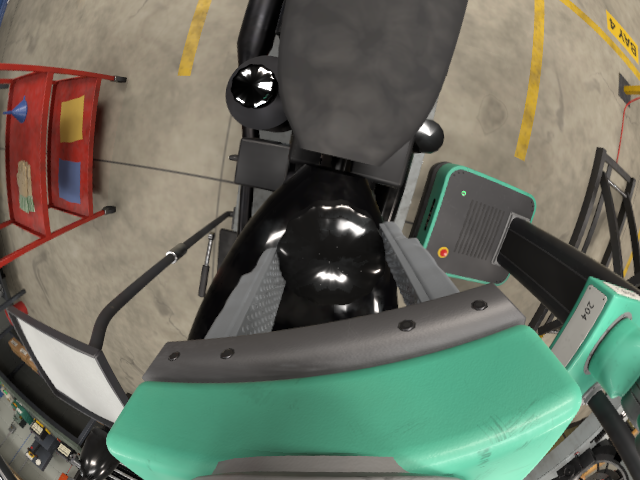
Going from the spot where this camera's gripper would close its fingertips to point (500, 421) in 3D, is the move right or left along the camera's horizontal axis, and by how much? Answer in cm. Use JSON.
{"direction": "right", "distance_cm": 2.3}

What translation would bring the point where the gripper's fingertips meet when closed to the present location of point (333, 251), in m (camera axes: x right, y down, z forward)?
(0.000, -0.001, -0.019)

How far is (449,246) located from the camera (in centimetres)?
104.4

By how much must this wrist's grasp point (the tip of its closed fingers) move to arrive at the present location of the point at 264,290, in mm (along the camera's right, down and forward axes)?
(-37, 19, -45)

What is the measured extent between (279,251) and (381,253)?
6.5cm

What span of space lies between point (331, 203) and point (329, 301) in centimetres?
6.5

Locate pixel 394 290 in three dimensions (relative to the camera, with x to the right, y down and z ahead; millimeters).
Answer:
(93, 63, 328)

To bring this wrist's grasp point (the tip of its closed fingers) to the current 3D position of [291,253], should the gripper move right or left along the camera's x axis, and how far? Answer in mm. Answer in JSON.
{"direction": "left", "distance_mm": 26}

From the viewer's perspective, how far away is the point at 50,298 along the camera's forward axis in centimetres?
167.3

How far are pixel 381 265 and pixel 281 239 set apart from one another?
0.07 metres

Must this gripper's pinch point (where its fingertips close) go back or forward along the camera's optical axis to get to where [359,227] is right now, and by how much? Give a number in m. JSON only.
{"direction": "back", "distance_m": 0.024}

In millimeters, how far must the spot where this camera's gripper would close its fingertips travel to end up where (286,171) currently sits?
298

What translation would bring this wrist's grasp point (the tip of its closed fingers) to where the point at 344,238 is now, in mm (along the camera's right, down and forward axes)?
(7, -9, -22)

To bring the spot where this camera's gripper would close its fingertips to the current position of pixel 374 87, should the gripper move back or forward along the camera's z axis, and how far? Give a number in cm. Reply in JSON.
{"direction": "forward", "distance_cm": 8.6}

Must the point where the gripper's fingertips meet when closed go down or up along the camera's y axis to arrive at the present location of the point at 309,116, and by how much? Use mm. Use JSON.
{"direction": "up", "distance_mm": 149}

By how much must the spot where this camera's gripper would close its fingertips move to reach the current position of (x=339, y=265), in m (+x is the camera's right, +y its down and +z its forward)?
(0.004, 0.008, -0.017)

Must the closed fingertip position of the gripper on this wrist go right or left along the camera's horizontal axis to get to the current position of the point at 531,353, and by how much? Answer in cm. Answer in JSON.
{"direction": "right", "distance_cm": 3.6}

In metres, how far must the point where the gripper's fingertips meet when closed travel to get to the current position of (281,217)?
0.13

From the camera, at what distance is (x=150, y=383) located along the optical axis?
0.200ft

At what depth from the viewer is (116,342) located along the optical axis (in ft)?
5.71
